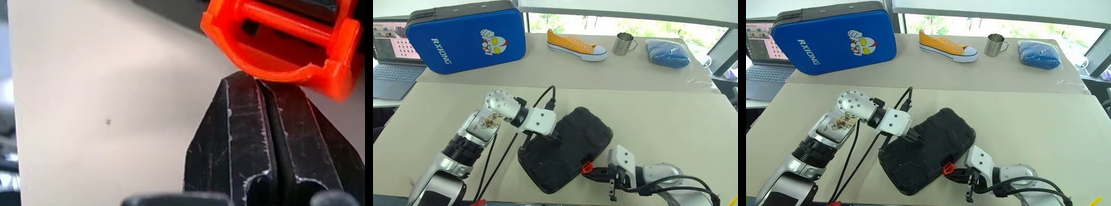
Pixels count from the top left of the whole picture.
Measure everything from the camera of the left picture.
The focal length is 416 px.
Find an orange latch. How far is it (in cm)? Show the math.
Position in the image: (287, 26)
Edges: (211, 0), (358, 44)
Size in the image = √((358 - 211)² + (44 - 0)²) = 153 px
Real size ≈ 2.8 cm
Distance = focal length · real size / size in the image = 416 · 2.8 / 153 = 7.6 cm
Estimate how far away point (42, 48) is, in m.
0.138
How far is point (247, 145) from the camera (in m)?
0.067
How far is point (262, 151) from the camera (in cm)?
6.6
